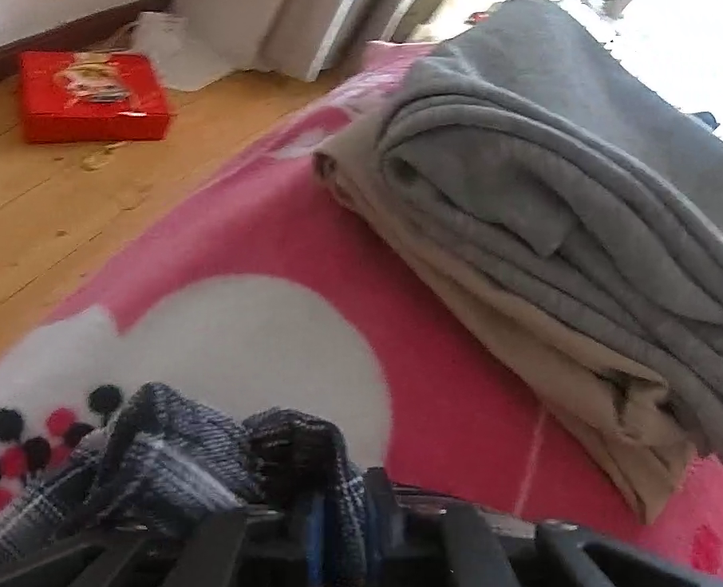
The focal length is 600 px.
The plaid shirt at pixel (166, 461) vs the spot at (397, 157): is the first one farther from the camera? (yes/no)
No
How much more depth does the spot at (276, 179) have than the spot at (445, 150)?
2.1 in
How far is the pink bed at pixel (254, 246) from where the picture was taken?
9.0 in
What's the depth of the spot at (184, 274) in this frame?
8.2 in
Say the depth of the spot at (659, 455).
9.7 in
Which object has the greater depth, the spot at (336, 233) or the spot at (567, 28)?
The spot at (567, 28)
